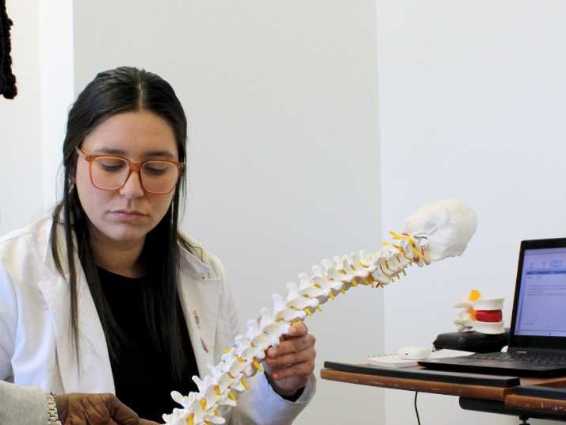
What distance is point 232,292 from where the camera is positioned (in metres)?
2.17

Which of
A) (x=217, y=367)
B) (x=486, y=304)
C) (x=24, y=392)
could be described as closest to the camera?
(x=24, y=392)

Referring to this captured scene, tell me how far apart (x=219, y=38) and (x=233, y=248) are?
0.54 m

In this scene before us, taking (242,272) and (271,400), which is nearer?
(271,400)

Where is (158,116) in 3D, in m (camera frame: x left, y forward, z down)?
(0.23, 1.74, -0.18)

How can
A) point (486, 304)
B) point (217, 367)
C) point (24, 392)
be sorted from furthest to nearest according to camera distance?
point (486, 304) > point (217, 367) > point (24, 392)

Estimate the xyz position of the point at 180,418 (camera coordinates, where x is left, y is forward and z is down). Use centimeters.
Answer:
(15, 133, 30)

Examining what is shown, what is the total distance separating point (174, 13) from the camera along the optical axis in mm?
2346

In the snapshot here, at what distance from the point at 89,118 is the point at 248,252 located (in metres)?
0.79

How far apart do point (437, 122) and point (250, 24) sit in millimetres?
570

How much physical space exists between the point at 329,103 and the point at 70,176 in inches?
41.5

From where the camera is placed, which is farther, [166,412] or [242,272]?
[242,272]

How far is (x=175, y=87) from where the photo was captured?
2.33 metres

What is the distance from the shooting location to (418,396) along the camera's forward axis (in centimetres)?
256

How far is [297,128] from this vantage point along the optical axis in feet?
8.41

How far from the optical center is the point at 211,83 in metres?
2.40

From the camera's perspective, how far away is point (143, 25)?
229 centimetres

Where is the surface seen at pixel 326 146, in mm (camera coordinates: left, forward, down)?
(-118, 2616, -182)

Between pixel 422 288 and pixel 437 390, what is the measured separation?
92cm

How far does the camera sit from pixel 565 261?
6.82ft

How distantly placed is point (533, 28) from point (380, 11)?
0.55 meters

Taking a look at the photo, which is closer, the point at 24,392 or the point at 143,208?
the point at 24,392

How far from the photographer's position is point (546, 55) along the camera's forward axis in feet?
7.58
